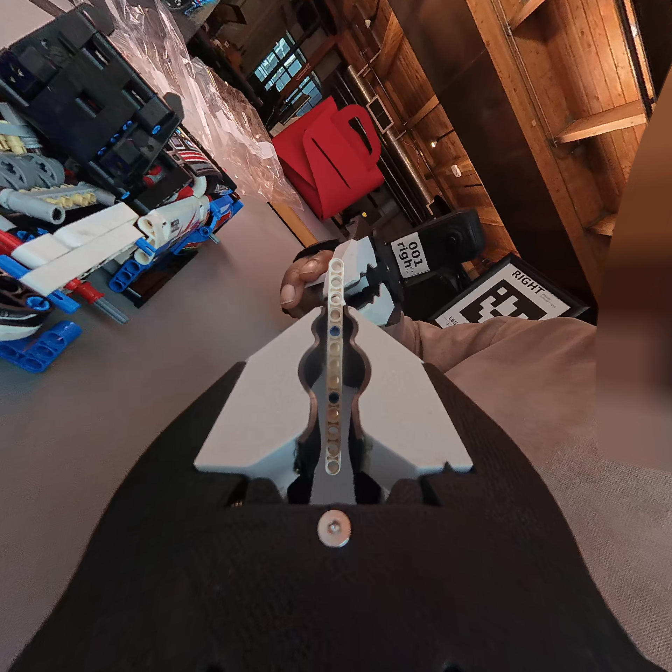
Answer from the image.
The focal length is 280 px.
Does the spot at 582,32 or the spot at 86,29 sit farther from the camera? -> The spot at 582,32
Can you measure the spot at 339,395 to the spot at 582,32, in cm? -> ~432.6 centimeters
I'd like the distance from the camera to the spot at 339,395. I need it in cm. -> ~13.3 centimeters
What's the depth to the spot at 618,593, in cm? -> ~16.2 centimeters
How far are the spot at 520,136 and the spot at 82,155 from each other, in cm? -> ~445.7 centimeters
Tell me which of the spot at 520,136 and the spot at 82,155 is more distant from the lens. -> The spot at 520,136
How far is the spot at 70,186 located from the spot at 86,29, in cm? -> ~6.0 centimeters
